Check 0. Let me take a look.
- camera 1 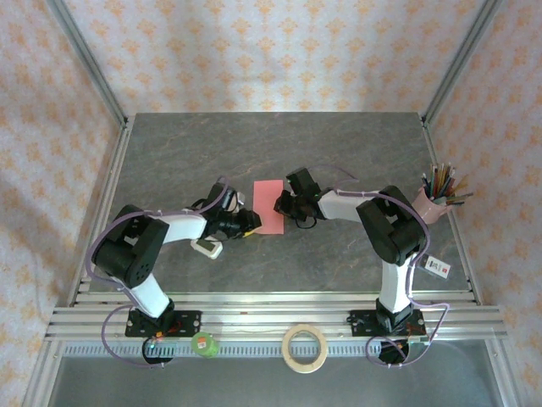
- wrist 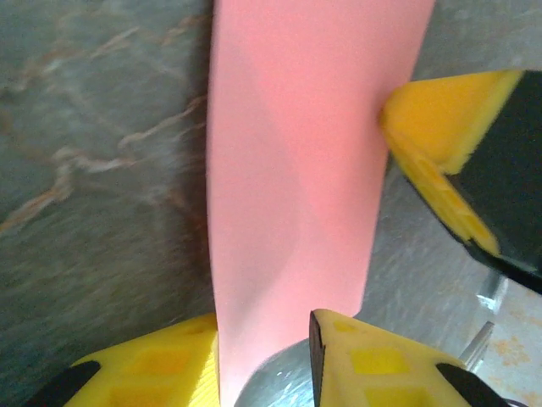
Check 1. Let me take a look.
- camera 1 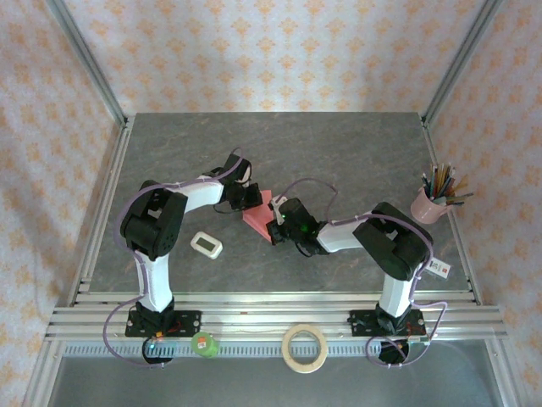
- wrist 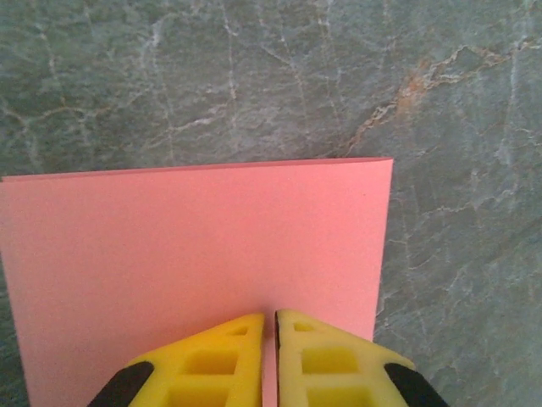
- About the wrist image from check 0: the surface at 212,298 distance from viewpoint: 9.6 centimetres
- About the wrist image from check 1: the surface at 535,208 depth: 16.7 centimetres
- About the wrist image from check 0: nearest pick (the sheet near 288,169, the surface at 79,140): The surface at 79,140
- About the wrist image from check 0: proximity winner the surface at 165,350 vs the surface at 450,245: The surface at 165,350
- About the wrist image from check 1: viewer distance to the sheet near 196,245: 7.8 centimetres
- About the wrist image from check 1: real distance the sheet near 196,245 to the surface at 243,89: 3.9 centimetres
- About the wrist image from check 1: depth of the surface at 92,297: 7.0 centimetres
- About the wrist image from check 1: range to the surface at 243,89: 8.0 centimetres
